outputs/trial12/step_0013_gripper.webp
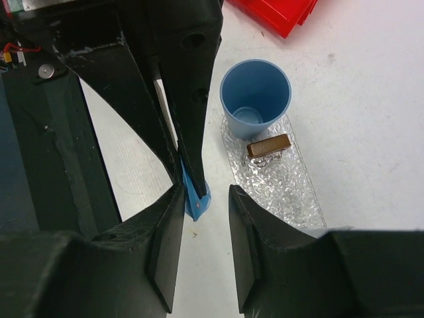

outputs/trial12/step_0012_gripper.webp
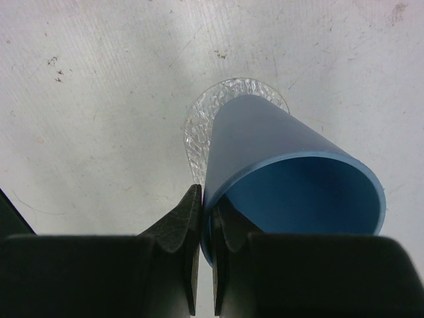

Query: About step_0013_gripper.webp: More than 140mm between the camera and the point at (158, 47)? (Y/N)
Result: N.
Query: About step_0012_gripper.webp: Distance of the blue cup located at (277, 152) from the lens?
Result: 104mm.
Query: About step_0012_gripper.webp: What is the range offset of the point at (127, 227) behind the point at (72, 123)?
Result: 64mm.
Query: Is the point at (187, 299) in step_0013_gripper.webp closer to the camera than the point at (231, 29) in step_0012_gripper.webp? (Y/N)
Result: N.
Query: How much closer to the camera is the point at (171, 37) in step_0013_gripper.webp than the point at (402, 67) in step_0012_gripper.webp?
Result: 188mm.
